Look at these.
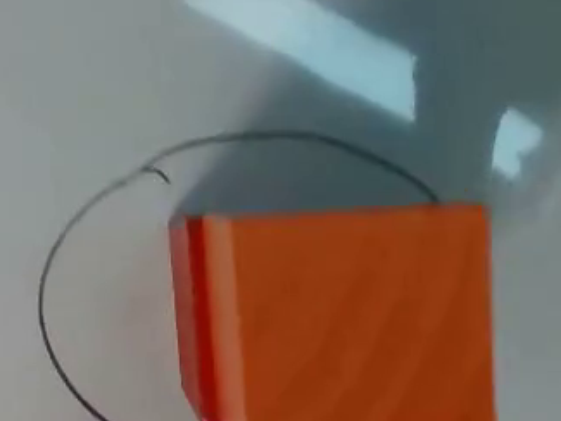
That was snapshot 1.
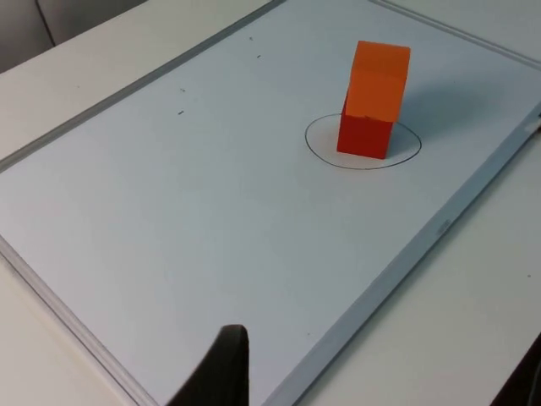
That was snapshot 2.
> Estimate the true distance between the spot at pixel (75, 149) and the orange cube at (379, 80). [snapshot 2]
329 millimeters
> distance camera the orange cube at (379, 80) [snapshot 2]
466 millimeters
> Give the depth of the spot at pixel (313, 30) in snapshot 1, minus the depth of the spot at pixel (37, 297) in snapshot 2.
-154 millimeters
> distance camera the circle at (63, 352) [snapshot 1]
290 millimeters
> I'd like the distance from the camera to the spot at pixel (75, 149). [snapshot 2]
566 millimeters
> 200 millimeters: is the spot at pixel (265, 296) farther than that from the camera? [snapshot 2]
yes
